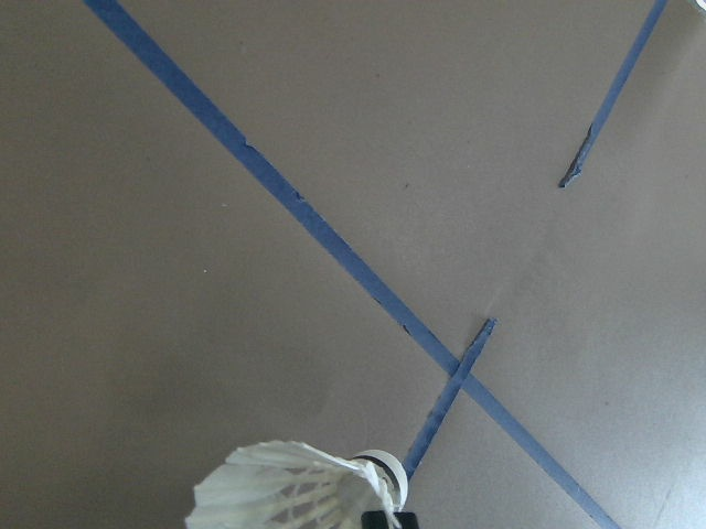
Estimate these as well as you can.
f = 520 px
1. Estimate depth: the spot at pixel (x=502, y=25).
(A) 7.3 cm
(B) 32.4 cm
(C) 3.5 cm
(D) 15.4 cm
(B) 32.4 cm
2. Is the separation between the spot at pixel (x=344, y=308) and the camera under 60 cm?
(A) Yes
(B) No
(A) Yes
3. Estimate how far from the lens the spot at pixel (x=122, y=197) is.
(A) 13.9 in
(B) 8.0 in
(B) 8.0 in
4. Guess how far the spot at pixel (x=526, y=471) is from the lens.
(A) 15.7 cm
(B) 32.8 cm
(B) 32.8 cm
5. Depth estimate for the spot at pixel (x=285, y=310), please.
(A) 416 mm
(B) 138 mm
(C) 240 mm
(C) 240 mm
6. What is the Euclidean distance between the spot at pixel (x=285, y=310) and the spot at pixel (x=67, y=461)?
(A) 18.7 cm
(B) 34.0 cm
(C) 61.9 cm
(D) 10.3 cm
(D) 10.3 cm
